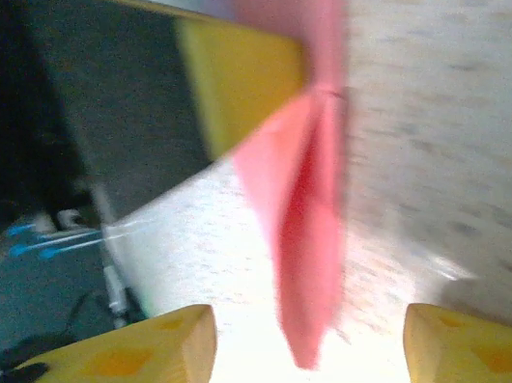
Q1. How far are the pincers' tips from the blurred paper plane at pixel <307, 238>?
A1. 37 millimetres

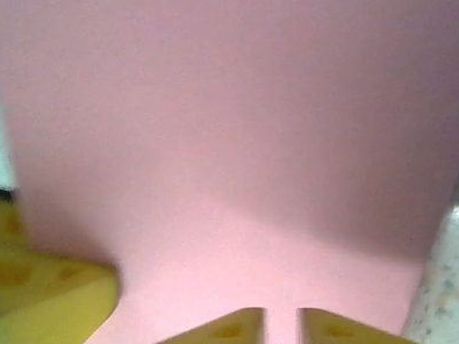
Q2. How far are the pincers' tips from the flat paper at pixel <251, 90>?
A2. 51 millimetres

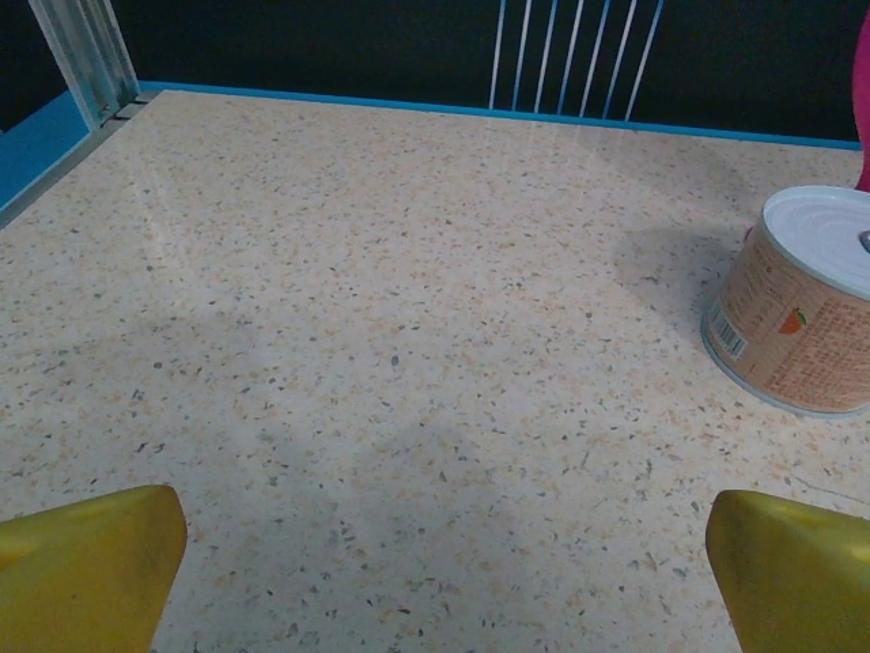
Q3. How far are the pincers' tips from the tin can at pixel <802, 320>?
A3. 174 millimetres

